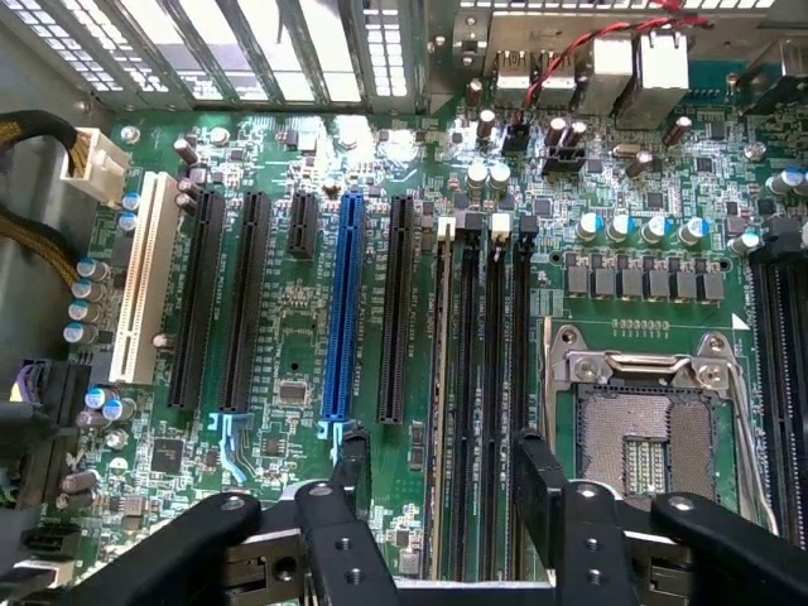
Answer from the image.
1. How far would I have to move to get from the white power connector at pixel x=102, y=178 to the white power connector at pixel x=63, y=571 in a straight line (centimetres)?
Approximately 15.3cm.
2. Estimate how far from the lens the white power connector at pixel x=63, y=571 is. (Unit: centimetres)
Approximately 18.3cm.
